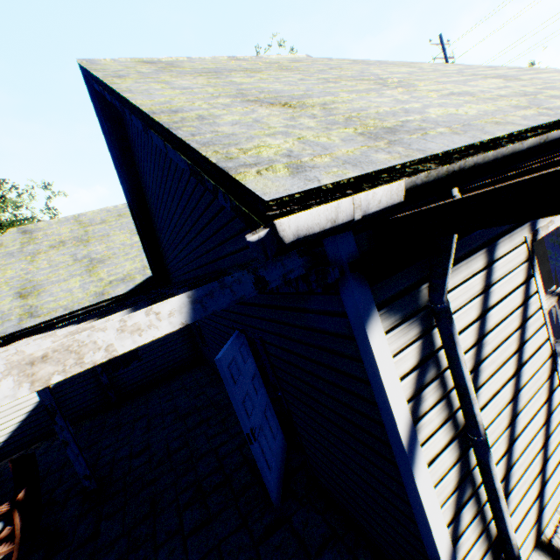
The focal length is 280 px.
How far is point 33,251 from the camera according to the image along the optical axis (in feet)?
37.2

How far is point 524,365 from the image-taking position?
2529mm

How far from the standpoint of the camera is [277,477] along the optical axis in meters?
3.97

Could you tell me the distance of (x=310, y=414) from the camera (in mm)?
3084

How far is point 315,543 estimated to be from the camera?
10.3ft

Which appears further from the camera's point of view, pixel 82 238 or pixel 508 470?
pixel 82 238

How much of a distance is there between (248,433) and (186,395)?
545 centimetres

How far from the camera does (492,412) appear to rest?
2.28 metres

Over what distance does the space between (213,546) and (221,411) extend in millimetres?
3181

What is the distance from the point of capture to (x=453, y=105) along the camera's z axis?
2.83 m

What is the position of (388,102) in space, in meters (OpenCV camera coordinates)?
(1.11, -1.82, 2.87)

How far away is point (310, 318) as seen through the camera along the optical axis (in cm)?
228

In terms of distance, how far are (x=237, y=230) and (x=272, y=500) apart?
3.54m

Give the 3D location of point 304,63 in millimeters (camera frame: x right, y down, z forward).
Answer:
(554, -4807, 6215)

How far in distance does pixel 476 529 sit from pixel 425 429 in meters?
1.02

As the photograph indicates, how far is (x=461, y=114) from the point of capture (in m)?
2.52

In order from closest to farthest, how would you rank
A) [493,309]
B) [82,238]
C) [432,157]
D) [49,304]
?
1. [432,157]
2. [493,309]
3. [49,304]
4. [82,238]

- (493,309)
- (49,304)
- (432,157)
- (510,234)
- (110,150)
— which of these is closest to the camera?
(432,157)

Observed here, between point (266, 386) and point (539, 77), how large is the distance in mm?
7273

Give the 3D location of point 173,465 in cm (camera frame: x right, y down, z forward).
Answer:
(-202, 354, 533)

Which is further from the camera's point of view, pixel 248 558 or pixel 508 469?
pixel 248 558

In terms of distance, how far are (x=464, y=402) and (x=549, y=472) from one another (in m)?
1.73

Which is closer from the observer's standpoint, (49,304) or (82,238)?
(49,304)
